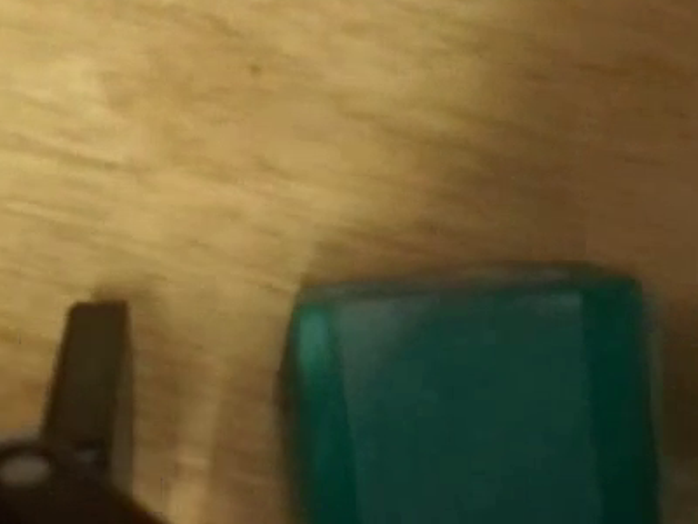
The dark green cube-shaped block @ (480,455) is at a depth of 5.4 inches.
From the lens, the spot at pixel (615,34) is about 6.4 inches away.
The spot at pixel (229,365) and the spot at pixel (608,278) differ in depth, and the closer of them is the spot at pixel (608,278).
The camera depth at the spot at pixel (485,182) is 6.5 inches.
The depth of the spot at pixel (503,428) is 5.4 inches.
The depth of the spot at pixel (212,250) is 6.5 inches.
The spot at pixel (246,250) is at a depth of 6.5 inches.
